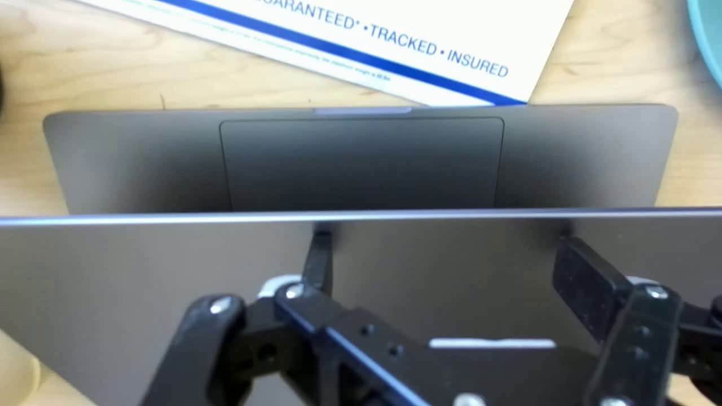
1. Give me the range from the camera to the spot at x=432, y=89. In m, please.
0.239 m.
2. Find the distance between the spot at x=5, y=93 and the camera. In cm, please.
23.9 cm.
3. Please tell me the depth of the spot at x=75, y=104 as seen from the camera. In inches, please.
9.5 in.
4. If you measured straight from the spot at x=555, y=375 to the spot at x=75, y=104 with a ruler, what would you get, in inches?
10.9 in.
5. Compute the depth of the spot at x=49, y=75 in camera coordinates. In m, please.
0.236 m.
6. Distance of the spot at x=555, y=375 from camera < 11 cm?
Yes.
